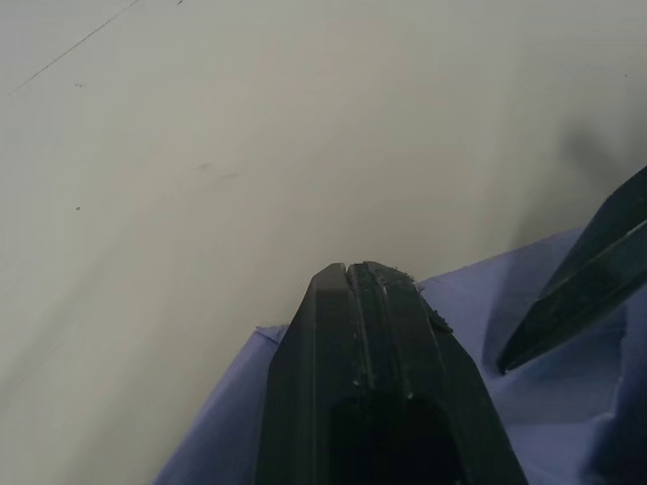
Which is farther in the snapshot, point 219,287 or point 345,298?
point 219,287

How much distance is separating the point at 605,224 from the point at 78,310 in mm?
122

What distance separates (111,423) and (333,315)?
0.180ft

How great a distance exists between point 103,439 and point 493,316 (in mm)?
89

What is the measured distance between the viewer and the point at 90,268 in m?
0.107

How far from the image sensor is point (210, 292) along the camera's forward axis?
0.099 m

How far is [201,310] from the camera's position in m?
0.096

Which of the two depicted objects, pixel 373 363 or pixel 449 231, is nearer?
pixel 373 363

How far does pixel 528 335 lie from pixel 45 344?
110 millimetres

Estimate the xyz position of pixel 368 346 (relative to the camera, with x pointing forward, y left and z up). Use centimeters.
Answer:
(6.1, -0.7, -1.6)

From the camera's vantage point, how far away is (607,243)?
7.5 centimetres

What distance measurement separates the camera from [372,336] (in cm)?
6.2

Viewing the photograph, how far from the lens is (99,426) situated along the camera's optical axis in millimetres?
82

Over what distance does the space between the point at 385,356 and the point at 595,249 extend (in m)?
0.049

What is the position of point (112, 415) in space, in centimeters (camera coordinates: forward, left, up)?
(8.3, 4.5, -3.7)

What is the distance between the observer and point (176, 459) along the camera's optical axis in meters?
0.076

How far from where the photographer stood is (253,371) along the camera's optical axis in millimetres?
83

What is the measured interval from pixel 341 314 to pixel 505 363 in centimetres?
4.2

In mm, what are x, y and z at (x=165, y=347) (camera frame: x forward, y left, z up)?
(91, 37, -24)

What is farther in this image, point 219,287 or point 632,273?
point 219,287

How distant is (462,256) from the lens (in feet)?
0.339
